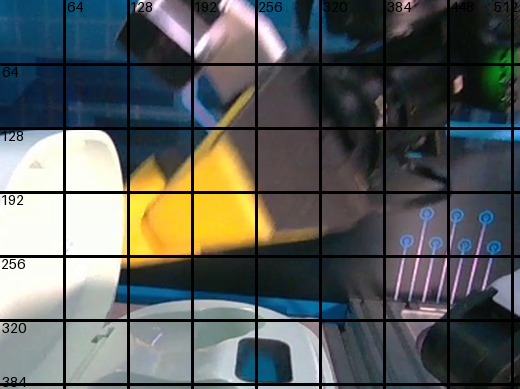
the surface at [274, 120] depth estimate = 17.9 centimetres
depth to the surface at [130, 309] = 65.8 centimetres
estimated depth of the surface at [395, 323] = 68.5 centimetres
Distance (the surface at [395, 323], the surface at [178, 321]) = 63.5 centimetres
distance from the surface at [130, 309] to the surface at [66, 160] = 60.3 centimetres
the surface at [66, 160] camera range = 8.8 centimetres
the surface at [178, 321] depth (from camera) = 9.1 centimetres
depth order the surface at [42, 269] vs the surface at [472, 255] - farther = The surface at [472, 255]
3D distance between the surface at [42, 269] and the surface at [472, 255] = 72.3 centimetres
